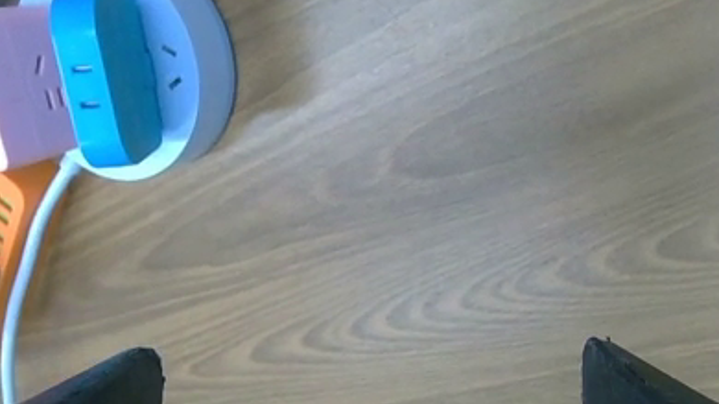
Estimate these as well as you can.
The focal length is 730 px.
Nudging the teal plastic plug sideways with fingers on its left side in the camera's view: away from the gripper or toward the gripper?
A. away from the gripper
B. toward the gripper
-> B
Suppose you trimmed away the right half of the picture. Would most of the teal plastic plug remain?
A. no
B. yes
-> B
